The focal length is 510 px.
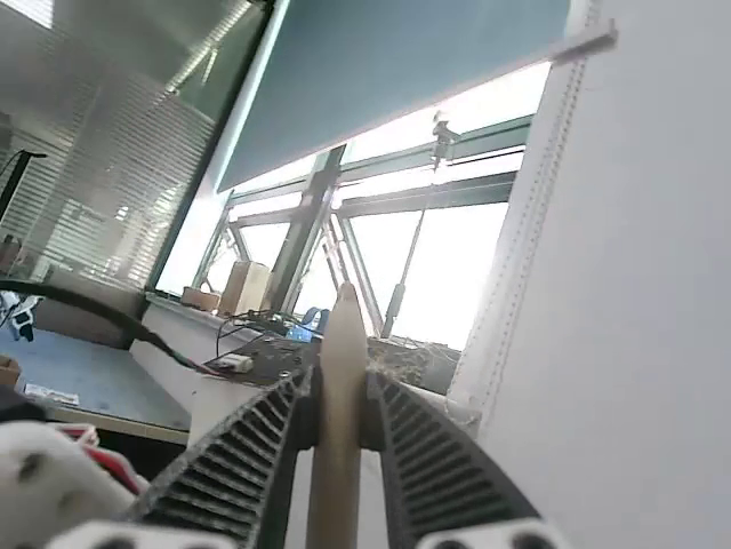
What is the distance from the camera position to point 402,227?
50.86 inches

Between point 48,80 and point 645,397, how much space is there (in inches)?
104.61

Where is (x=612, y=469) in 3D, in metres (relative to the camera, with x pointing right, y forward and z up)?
(0.241, 0.528, -0.198)

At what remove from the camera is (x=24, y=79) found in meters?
2.235

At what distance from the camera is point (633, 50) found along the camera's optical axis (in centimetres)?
70.9

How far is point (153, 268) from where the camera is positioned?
260.4cm

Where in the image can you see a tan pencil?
[338, 344]

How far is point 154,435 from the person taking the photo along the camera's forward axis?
1336mm

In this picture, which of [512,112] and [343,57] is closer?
[512,112]

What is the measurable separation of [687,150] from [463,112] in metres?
0.643

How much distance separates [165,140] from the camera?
2584 mm

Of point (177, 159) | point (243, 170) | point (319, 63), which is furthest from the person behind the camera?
point (177, 159)

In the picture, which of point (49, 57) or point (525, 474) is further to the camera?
point (49, 57)

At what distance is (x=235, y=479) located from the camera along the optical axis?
8.7 cm

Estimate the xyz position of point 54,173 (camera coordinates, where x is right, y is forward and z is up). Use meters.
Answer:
(-1.464, 2.341, 0.461)

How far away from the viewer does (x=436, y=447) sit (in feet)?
0.319

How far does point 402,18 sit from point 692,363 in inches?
47.19

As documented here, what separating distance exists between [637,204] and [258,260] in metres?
1.657
